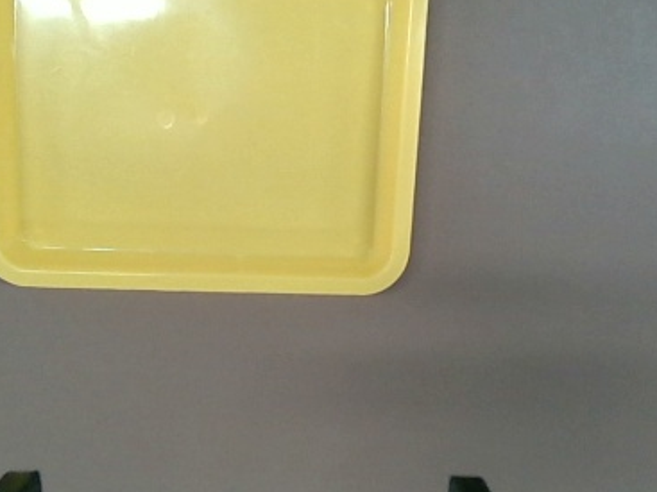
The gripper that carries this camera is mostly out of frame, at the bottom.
Q1. I need the approach-axis distance from the fingertips to the yellow tray seen at 196,102. (Unit: inches) Roughly is fine. Return JSON.
A1. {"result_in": 16}

Q2. The gripper should point straight at the yellow tray seen at 196,102. How far must it move in each in-plane direction? (Unit: inches) Roughly is fine. Return JSON. Positive means right and up.
A2. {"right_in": -3, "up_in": 5}

